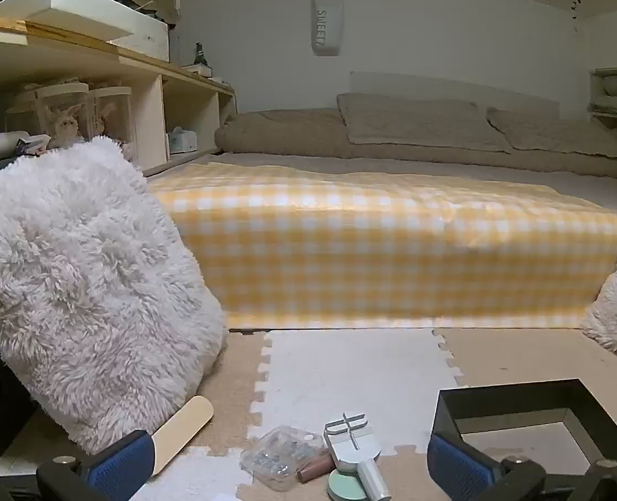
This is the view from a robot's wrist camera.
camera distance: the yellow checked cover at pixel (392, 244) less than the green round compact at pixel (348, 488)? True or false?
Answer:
False.
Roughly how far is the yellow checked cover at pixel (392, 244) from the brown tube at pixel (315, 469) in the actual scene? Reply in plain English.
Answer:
36.6 centimeters
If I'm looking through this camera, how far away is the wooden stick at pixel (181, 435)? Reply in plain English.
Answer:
Roughly 42.9 centimeters from the viewpoint.
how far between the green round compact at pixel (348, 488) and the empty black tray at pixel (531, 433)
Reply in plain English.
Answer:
Close to 25.5 centimeters.
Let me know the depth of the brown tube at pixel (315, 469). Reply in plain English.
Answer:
Maybe 38.6 centimeters.
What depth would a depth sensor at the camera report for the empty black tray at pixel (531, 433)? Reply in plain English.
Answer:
I'd estimate 42.9 centimeters.
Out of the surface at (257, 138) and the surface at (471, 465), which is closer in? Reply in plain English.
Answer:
Pretty sure it's the surface at (471, 465).
